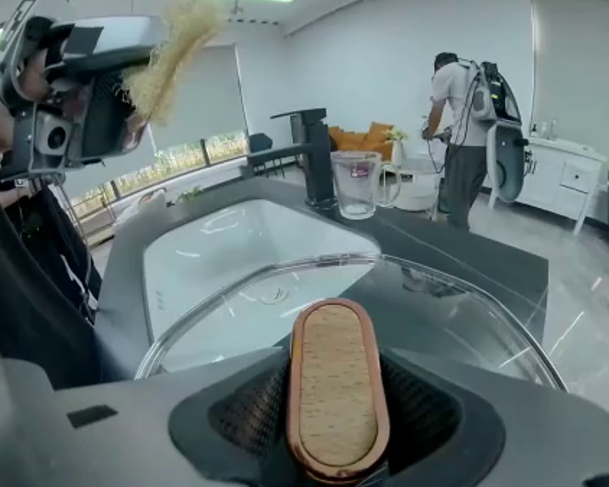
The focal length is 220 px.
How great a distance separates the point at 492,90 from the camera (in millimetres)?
792

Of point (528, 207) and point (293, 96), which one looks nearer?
point (528, 207)

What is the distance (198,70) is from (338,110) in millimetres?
2612

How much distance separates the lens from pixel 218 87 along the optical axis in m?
3.431

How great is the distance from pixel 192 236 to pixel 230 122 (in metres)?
4.227

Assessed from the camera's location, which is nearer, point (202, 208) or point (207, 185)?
point (202, 208)

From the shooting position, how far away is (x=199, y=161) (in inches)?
154.67

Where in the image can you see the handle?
[335, 385]

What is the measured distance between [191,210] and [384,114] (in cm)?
312.1

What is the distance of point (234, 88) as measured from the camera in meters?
3.551

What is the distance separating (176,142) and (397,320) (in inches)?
180.08

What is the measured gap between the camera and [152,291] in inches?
12.10

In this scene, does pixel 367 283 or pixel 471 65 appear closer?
pixel 367 283

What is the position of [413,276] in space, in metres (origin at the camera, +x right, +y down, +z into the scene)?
(0.120, 0.037, 0.220)

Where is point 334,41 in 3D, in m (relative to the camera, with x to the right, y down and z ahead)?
(0.355, -3.253, 2.740)

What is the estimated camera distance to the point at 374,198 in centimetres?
33.7

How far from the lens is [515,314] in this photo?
0.148 meters

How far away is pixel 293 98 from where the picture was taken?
4058mm
